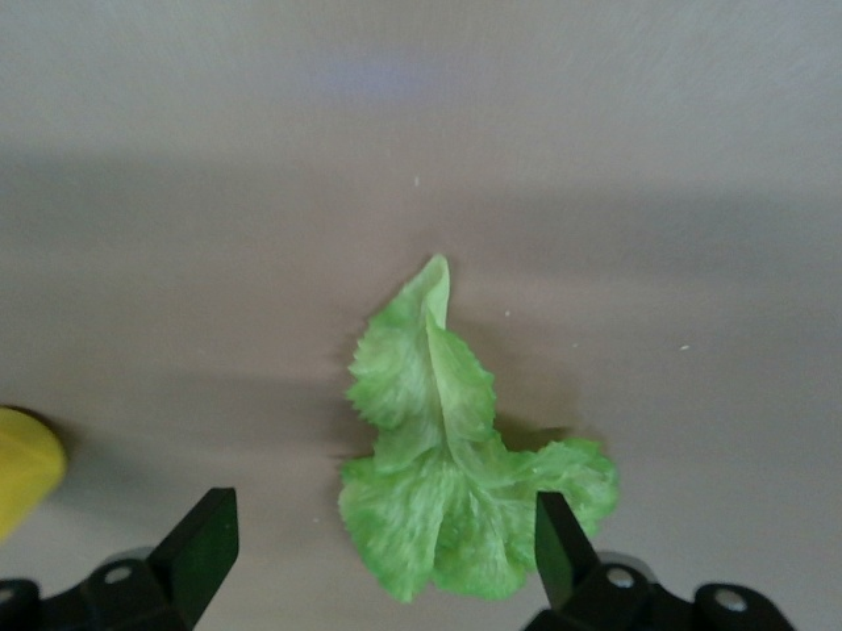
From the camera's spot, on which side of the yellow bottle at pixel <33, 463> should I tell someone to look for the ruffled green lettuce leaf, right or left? right
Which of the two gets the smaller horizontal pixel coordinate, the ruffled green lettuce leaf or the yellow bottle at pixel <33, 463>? the yellow bottle
